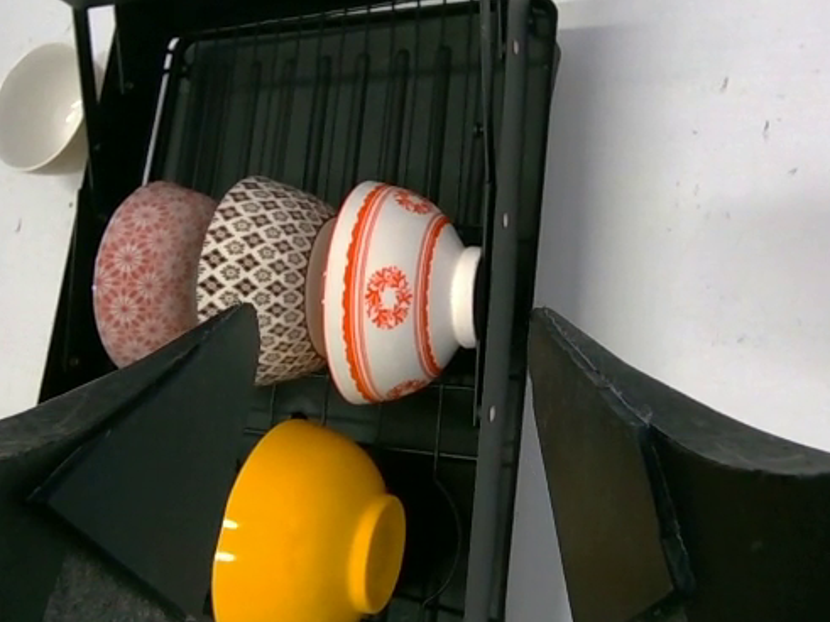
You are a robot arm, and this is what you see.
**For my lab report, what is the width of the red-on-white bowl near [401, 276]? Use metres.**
Somewhere near 0.07 metres.

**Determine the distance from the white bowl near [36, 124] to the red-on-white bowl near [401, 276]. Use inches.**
About 18 inches.

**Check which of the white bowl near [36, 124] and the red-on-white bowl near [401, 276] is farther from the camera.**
Farther: the white bowl

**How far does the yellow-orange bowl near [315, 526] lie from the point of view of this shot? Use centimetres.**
I'd estimate 29 centimetres.

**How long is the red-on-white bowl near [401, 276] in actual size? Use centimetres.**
It measures roughly 10 centimetres.

